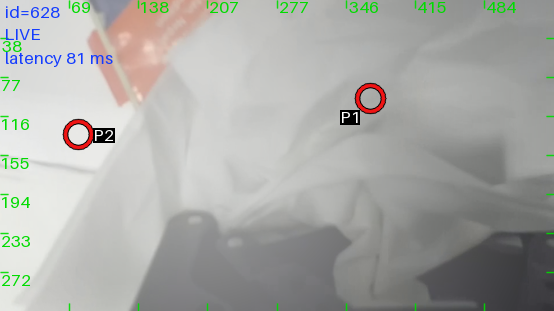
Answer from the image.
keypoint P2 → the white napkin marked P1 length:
0.113 m.
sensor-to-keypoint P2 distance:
0.168 m.
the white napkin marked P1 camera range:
0.133 m.
